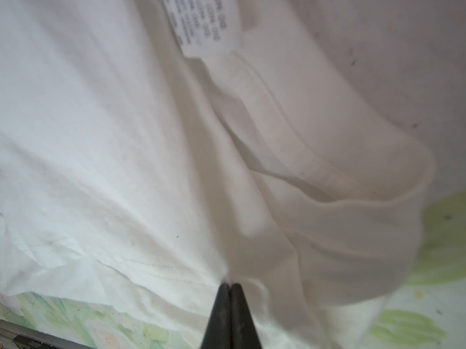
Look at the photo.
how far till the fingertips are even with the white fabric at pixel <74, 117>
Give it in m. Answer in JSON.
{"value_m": 0.029}

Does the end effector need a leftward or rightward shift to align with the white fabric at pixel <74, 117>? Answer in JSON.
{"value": "left"}

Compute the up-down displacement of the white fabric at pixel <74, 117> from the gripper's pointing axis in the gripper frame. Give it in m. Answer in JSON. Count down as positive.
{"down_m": -0.072}

